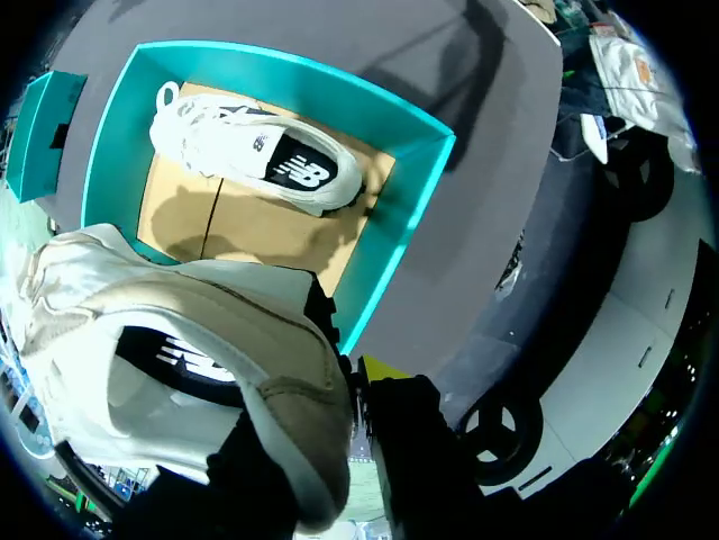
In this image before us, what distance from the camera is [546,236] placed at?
1289 mm

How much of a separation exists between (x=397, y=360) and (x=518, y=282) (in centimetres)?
144.2

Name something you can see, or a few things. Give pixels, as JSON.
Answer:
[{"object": "raised shoe", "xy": [181, 338]}]

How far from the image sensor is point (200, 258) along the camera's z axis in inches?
12.11

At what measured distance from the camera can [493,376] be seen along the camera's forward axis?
1709 millimetres

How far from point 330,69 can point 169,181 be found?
0.935 feet

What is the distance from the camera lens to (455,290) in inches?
15.36

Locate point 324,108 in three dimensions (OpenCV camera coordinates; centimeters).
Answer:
(-3.0, -17.8, 22.0)

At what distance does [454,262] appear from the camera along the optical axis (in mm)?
371

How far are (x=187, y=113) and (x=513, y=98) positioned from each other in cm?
51.5

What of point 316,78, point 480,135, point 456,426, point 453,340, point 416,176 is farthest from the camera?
point 456,426

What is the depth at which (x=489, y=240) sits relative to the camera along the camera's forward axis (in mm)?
365

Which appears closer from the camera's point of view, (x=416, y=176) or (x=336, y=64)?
(x=416, y=176)

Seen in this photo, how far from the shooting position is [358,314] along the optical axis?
0.226 metres

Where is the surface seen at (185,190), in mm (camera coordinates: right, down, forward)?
(-241, -114, 271)

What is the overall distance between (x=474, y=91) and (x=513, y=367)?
232.5 cm

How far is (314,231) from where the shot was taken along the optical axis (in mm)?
319

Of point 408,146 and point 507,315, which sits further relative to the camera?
point 507,315
